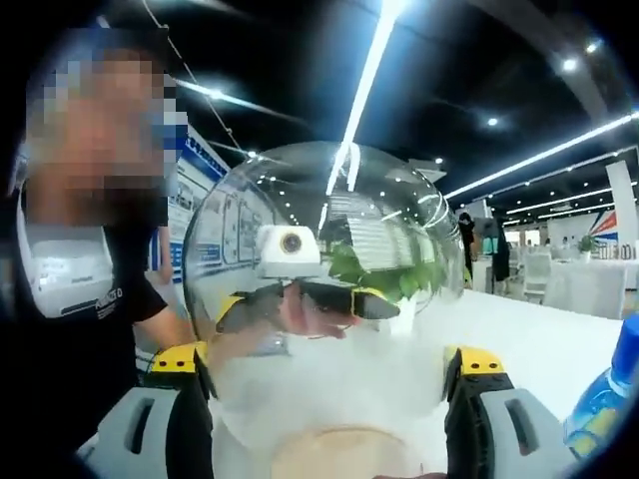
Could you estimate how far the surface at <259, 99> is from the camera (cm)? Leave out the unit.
212.0
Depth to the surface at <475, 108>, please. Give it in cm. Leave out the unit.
185.4
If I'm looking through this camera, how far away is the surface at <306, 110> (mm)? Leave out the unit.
2390
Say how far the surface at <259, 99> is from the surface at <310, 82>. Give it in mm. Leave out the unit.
711
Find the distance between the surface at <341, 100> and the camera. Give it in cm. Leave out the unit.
217.6
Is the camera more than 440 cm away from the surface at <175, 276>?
no
